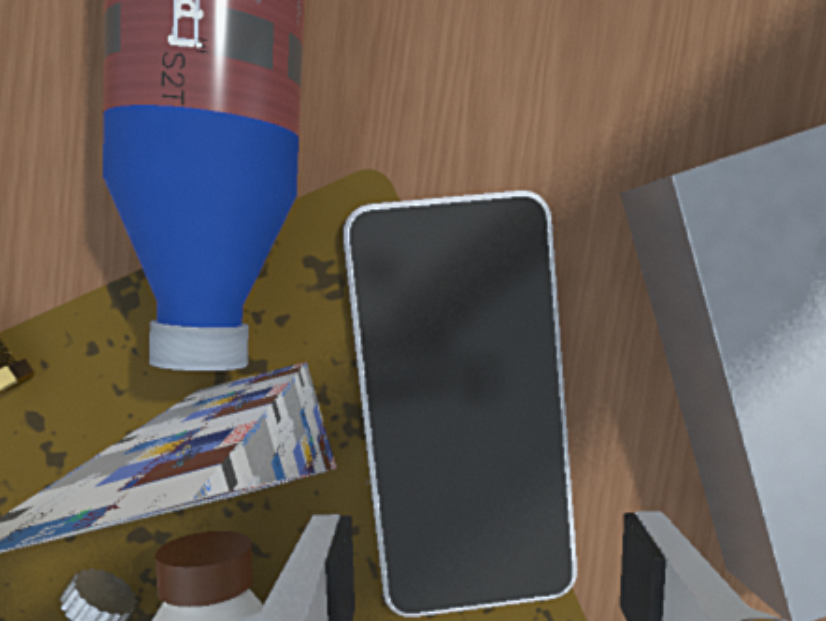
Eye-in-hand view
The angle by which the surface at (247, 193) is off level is 45 deg.
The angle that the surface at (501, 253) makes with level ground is 0 deg.
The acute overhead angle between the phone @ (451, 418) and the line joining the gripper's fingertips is 85 deg.
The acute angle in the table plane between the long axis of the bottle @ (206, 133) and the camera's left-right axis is 86 deg.
